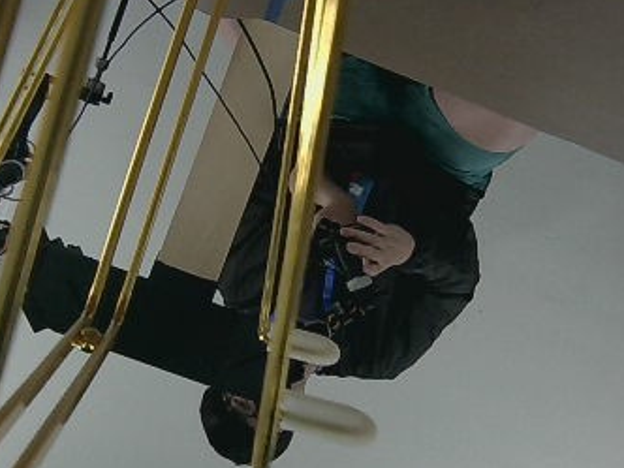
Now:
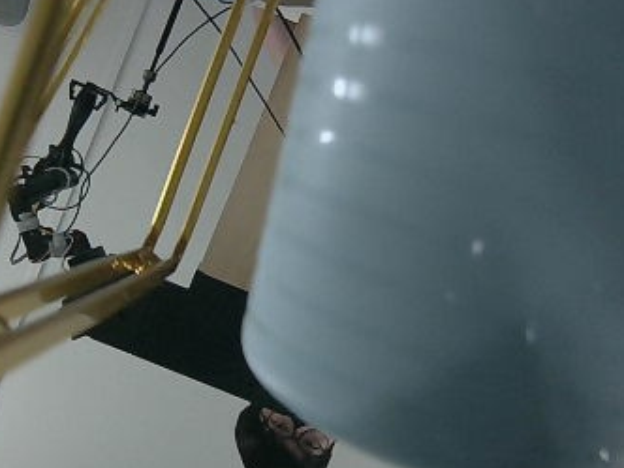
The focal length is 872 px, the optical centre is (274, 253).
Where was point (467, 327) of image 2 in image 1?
moved
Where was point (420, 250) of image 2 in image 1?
moved
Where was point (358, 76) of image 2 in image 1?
moved
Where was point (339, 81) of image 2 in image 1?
moved
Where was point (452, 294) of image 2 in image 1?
moved
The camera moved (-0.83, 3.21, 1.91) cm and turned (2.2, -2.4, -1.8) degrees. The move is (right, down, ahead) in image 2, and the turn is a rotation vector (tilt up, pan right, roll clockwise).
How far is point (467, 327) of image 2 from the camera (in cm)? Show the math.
Match in image 1: it moved, so can't triangulate
Depth by eye ≈ 12.1 cm
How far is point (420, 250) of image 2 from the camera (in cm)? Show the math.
Match in image 1: it moved, so can't triangulate
Depth by eye ≈ 12.0 cm
